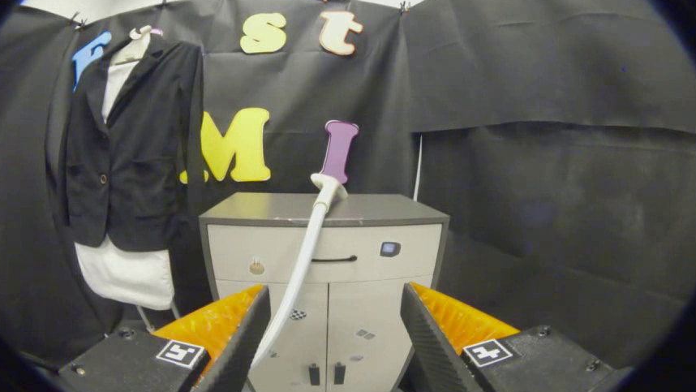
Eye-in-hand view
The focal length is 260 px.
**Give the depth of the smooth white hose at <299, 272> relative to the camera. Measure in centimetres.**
Looks like 44.0cm.

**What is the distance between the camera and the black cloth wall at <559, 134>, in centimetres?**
Somewhere near 48.7cm.

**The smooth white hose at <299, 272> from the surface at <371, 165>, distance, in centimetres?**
They're about 71.1cm apart.

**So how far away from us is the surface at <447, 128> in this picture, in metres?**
Around 0.839m.

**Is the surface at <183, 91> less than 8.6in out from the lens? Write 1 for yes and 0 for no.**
0

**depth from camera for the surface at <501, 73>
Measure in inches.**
That's 23.2in.

